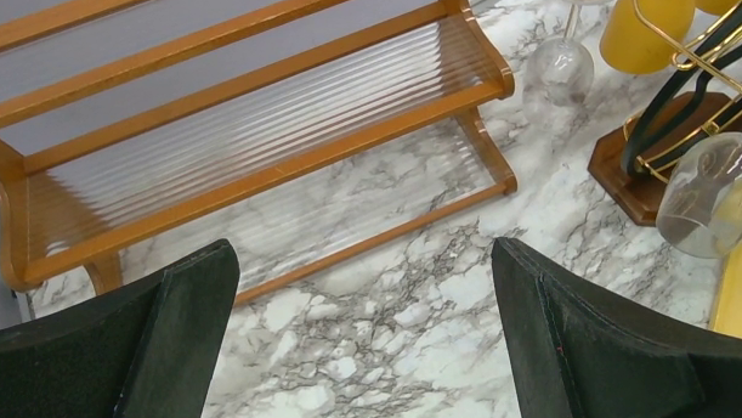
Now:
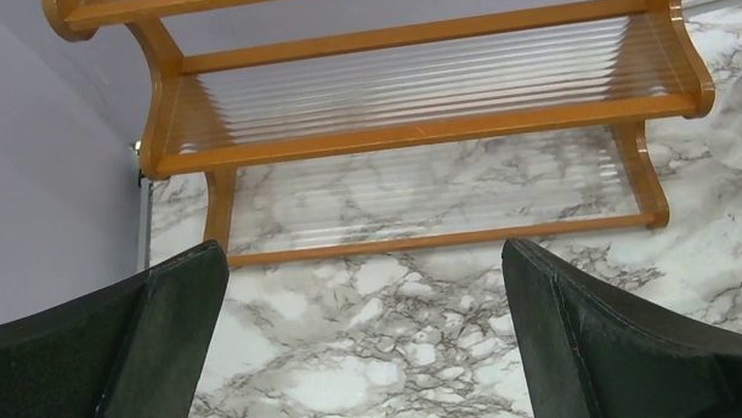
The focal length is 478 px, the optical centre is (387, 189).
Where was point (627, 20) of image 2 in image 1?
[436, 25]
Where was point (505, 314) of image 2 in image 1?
[406, 307]
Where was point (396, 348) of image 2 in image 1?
[319, 370]
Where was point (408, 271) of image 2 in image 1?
[311, 296]
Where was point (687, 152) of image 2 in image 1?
[520, 120]
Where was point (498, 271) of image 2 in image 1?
[392, 271]
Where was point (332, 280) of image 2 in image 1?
[242, 327]
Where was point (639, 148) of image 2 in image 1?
[479, 129]
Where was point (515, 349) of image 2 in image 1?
[423, 335]
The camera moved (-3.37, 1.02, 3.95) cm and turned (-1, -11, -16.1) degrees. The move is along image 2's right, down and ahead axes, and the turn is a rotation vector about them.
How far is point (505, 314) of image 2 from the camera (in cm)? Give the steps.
In image 1: (406, 307)
Lens distortion: small
With the camera's turn undone = (406, 307) rotated by (1, 11, 16.1) degrees = (465, 314)
Shift in x = 465 - 505 = -40 px
Pixels from centre = 465 - 387 = 78 px
Depth = (focal length × move right - pixels from centre × move ahead) / shift = (478 × (-3.37) - 78 × 3.95) / (-40) = (-1610.86 - 308.1) / (-40) = -1918.96 / (-40) = 48.0 cm
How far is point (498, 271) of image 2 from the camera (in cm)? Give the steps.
In image 1: (392, 271)
Lens distortion: small
With the camera's turn undone = (392, 271) rotated by (1, 11, 16.1) degrees = (461, 275)
Shift in x = 461 - 498 = -37 px
Pixels from centre = 461 - 387 = 74 px
Depth = (focal length × move right - pixels from centre × move ahead) / shift = (478 × (-3.37) - 74 × 3.95) / (-37) = (-1610.86 - 292.3) / (-37) = -1903.16 / (-37) = 51.4 cm
